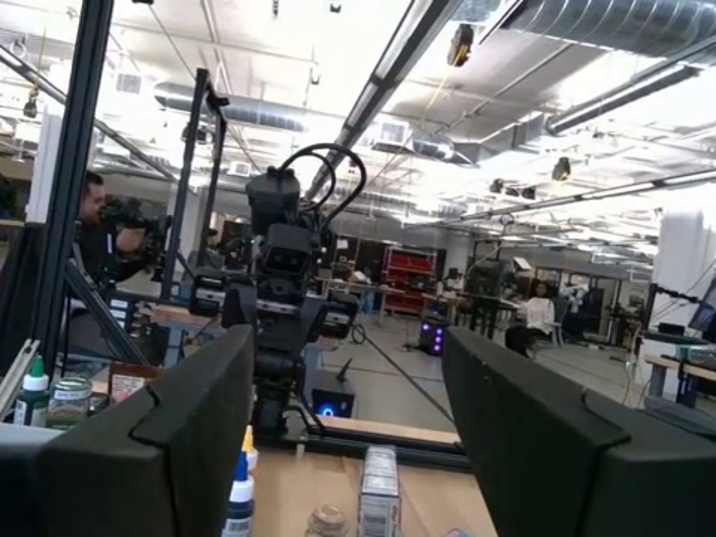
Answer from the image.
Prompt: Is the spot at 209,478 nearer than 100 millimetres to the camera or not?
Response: Yes.

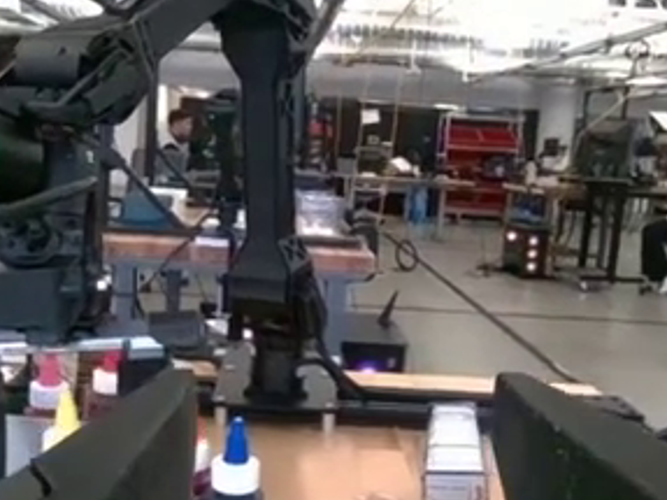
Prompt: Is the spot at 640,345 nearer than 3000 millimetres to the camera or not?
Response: No.

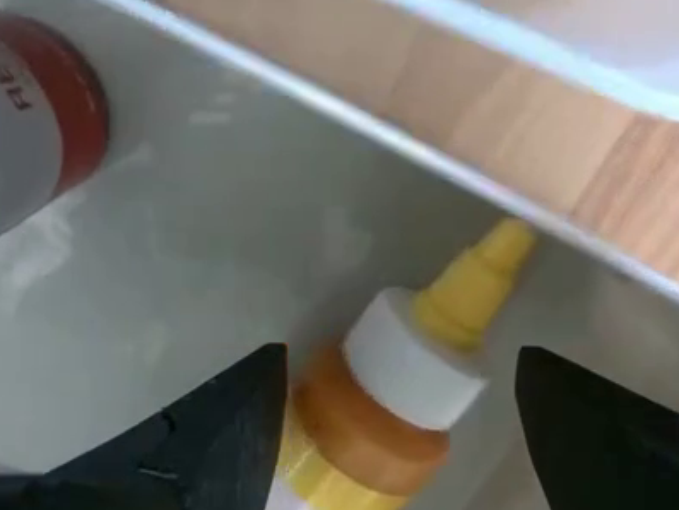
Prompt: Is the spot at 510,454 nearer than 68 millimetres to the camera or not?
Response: No.

